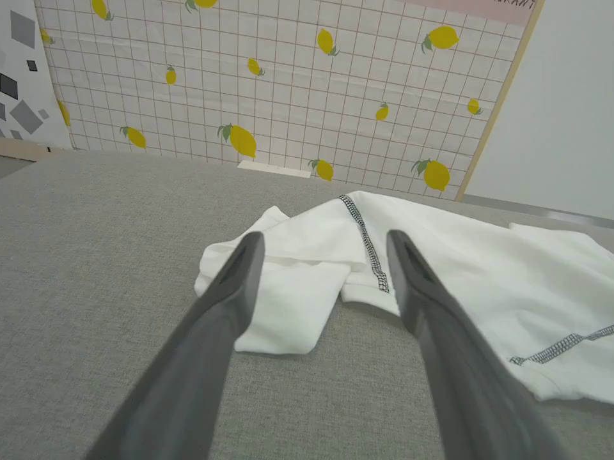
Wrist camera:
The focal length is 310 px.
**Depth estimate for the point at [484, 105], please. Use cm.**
81.5 centimeters.

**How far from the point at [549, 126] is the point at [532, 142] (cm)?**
6.5 centimeters.

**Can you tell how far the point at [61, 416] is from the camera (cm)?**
17.5 centimeters.

